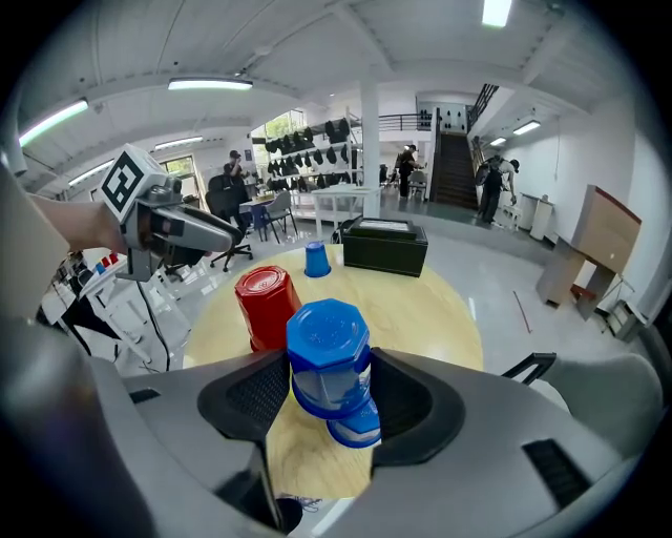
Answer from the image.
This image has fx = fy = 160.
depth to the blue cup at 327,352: 0.074 metres
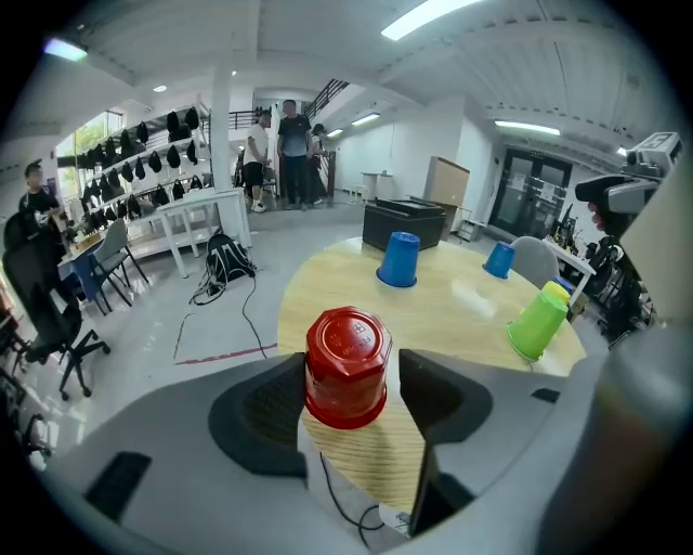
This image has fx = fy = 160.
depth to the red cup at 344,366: 0.070 metres
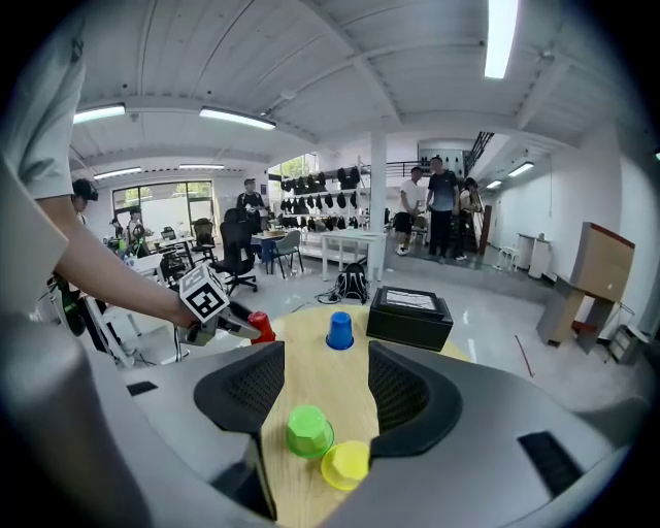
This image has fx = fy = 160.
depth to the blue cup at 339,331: 0.357 metres
